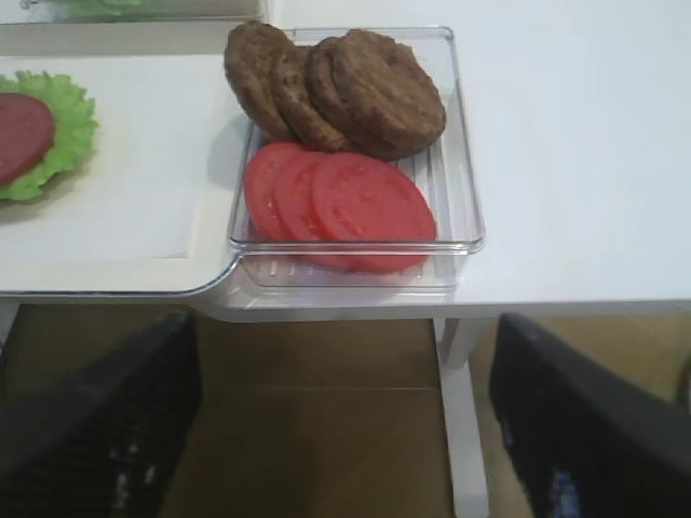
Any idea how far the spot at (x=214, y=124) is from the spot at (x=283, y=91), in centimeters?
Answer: approximately 9.3 cm
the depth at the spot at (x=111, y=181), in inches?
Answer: approximately 14.0 in
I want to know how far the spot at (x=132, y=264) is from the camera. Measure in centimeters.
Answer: approximately 31.6 cm
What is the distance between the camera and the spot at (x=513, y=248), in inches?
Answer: approximately 12.8 in
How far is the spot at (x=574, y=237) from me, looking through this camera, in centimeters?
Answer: approximately 32.8 cm
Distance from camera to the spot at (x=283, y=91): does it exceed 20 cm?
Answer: yes
